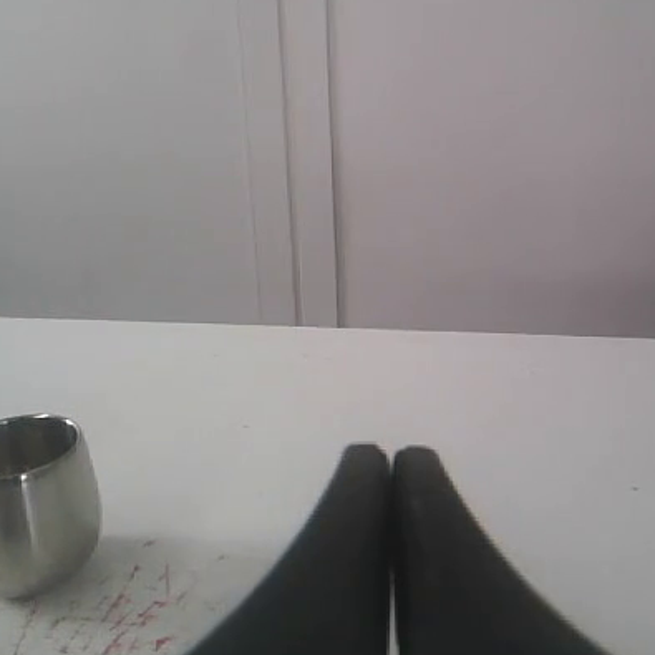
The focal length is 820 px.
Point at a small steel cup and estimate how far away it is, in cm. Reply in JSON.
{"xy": [24, 511], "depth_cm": 40.5}
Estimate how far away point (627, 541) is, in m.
0.495
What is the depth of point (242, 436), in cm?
60.0
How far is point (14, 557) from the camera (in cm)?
40.9
